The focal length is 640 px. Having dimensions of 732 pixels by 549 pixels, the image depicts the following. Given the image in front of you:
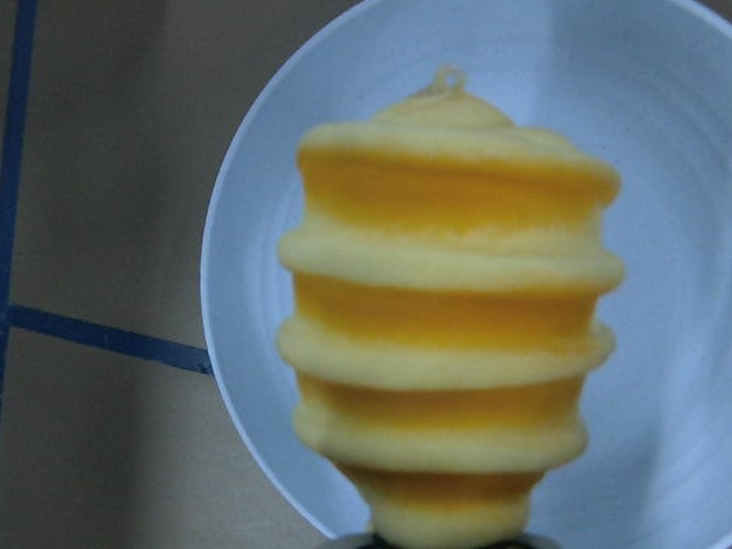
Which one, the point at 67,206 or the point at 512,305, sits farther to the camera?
the point at 67,206

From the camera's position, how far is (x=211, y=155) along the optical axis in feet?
0.82

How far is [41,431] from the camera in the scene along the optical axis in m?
0.28

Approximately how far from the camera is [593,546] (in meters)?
0.20

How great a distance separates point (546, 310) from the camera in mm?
108

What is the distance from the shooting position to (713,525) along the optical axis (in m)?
0.18

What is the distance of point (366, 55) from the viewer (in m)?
0.21

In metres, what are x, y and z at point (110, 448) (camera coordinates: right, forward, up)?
(-0.108, 0.271, -0.074)

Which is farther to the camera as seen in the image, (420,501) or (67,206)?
(67,206)

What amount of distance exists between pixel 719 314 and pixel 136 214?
21.7cm

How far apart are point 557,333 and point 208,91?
0.608 feet

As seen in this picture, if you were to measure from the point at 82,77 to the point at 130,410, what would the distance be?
13.8 centimetres

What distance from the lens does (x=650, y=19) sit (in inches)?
7.21

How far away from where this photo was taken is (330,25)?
206 mm

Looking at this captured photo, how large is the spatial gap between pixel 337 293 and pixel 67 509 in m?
0.23

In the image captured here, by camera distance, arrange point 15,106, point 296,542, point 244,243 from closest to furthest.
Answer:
point 244,243
point 296,542
point 15,106

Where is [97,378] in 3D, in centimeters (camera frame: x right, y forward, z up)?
(-11.3, 27.1, -4.4)

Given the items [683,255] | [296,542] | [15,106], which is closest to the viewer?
[683,255]

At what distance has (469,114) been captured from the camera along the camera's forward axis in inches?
4.50

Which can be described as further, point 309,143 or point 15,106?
point 15,106

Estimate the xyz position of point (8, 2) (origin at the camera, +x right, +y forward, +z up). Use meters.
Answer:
(-0.151, 0.271, 0.115)

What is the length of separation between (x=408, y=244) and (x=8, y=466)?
26.3 centimetres

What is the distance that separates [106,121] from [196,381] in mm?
112
